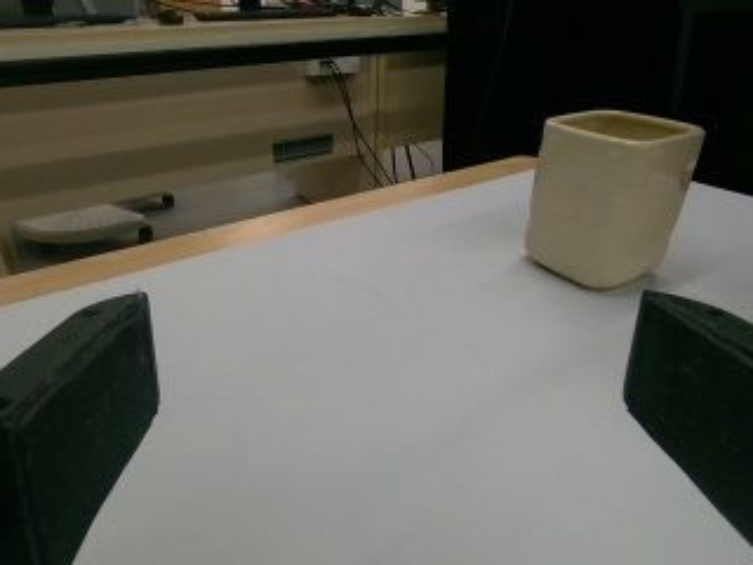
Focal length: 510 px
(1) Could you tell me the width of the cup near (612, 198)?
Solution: about 9.8 centimeters
